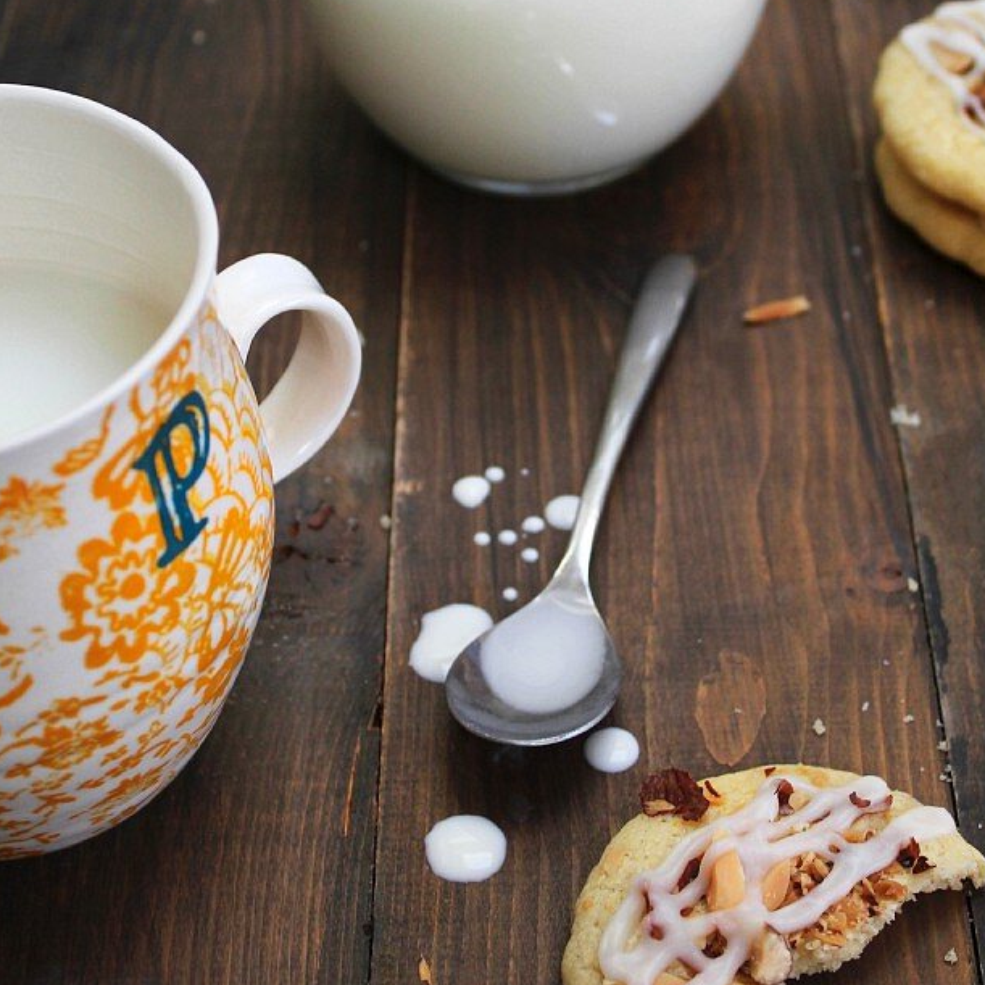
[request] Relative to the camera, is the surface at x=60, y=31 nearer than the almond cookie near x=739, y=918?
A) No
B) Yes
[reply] A)
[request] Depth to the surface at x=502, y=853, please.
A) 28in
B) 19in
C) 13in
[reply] B)
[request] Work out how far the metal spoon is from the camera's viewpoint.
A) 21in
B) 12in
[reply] A)
